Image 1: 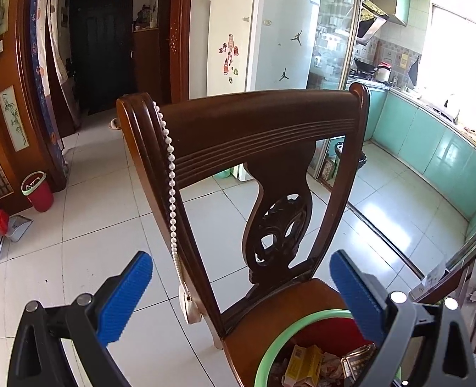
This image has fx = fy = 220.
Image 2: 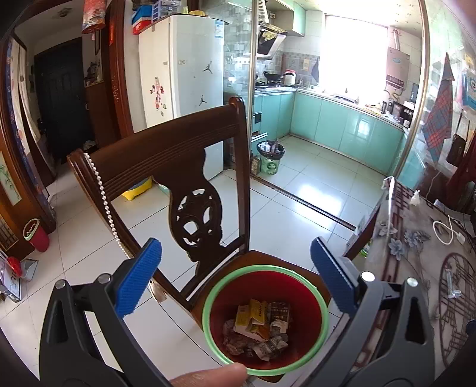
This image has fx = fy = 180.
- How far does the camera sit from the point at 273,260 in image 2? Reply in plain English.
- Along the camera's viewing axis, the point at 273,260 in image 2 is 63.9 cm out.
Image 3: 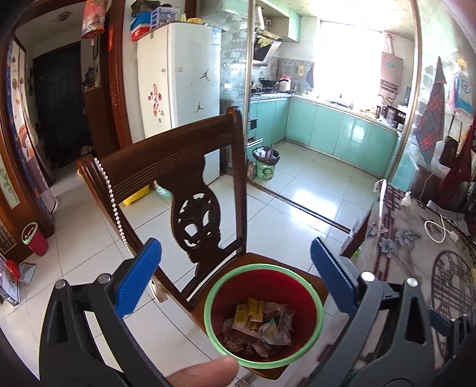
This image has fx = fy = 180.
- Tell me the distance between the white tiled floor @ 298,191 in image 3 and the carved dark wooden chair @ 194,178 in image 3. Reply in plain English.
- The estimated distance from the carved dark wooden chair @ 194,178 in image 3 to the white tiled floor @ 298,191 in image 3 is 151.2 cm.
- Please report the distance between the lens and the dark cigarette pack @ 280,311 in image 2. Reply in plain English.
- The dark cigarette pack @ 280,311 in image 2 is at a depth of 38.0 cm.
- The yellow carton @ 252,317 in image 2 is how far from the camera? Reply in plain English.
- Measured from the camera, the yellow carton @ 252,317 in image 2 is 35.9 cm away.
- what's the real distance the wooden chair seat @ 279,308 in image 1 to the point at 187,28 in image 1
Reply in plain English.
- The actual distance between the wooden chair seat @ 279,308 in image 1 and the point at 187,28 in image 1 is close to 164.4 cm.
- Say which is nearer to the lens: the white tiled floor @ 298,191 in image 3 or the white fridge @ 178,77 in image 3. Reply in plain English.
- Looking at the white tiled floor @ 298,191 in image 3 and the white fridge @ 178,77 in image 3, the camera sits closer to the white fridge.
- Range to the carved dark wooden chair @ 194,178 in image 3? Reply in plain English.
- The image puts the carved dark wooden chair @ 194,178 in image 3 at a depth of 42.7 cm.
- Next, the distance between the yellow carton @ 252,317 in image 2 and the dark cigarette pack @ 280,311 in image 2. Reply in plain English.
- The distance from the yellow carton @ 252,317 in image 2 to the dark cigarette pack @ 280,311 in image 2 is 7.4 cm.
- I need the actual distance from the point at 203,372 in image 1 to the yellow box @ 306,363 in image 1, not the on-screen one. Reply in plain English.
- As the crow flies, the point at 203,372 in image 1 to the yellow box @ 306,363 in image 1 is 59.1 cm.
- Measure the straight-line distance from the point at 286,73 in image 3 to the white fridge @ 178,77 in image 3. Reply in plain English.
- The distance separating the point at 286,73 in image 3 and the white fridge @ 178,77 in image 3 is roughly 246.7 cm.
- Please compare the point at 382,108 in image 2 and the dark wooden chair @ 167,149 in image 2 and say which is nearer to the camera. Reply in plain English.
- Looking at the point at 382,108 in image 2 and the dark wooden chair @ 167,149 in image 2, the camera sits closer to the dark wooden chair @ 167,149 in image 2.
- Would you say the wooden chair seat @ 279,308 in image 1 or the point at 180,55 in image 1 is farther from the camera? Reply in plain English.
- Between the point at 180,55 in image 1 and the wooden chair seat @ 279,308 in image 1, the one that lies farther from the camera is the point at 180,55 in image 1.
